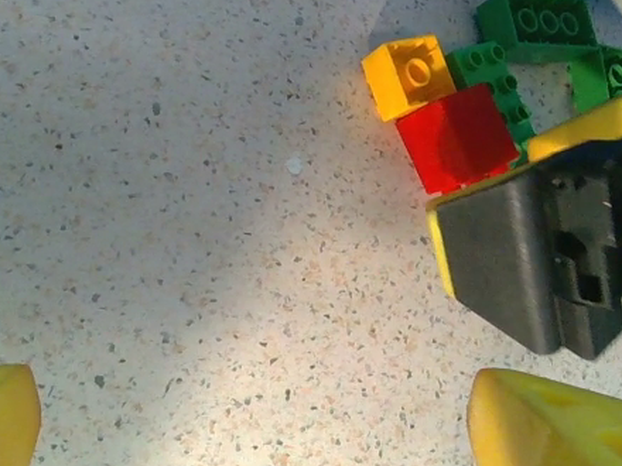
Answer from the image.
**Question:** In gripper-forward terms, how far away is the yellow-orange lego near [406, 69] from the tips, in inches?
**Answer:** approx. 7.1 in

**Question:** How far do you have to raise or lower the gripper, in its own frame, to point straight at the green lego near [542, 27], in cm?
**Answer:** up: 2.1 cm

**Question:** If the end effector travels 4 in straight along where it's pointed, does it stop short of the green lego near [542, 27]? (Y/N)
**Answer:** Y

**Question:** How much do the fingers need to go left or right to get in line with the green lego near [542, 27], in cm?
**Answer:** right: 15.3 cm

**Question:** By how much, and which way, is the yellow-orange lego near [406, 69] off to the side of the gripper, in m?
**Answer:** right: 0.069 m

